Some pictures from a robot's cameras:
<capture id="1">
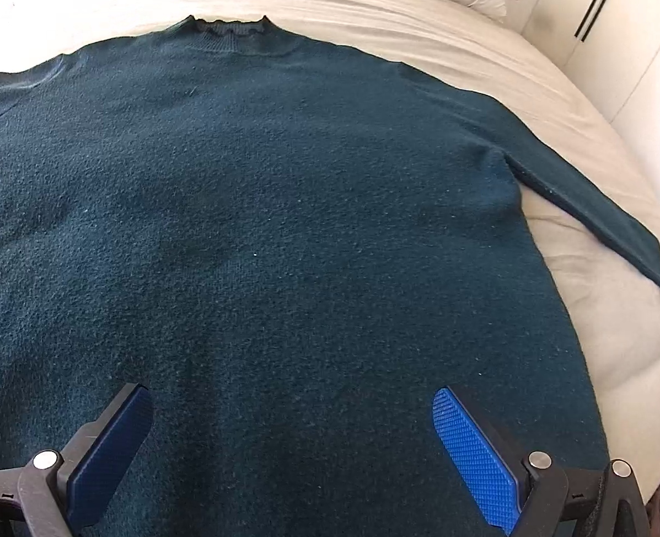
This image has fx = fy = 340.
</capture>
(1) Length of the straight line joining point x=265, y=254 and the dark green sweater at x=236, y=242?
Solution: 1.6 centimetres
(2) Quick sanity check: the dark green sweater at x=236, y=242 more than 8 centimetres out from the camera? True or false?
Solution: true
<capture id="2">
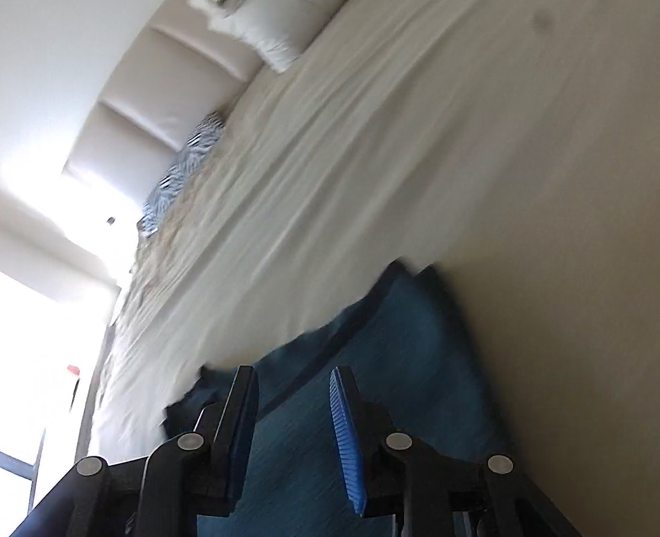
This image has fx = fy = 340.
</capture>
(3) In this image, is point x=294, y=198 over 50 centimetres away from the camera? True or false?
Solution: false
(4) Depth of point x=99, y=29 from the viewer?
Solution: 109.0 centimetres
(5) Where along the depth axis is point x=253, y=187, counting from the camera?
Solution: 51.4 centimetres
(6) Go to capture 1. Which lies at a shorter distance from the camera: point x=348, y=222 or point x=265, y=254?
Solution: point x=265, y=254
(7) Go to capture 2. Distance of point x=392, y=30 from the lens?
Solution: 42.1 centimetres
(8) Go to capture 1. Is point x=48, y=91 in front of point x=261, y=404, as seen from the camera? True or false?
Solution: false
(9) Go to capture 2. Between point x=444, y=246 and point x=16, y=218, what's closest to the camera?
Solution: point x=444, y=246
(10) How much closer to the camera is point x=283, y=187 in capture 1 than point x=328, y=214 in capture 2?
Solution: 11.0 centimetres
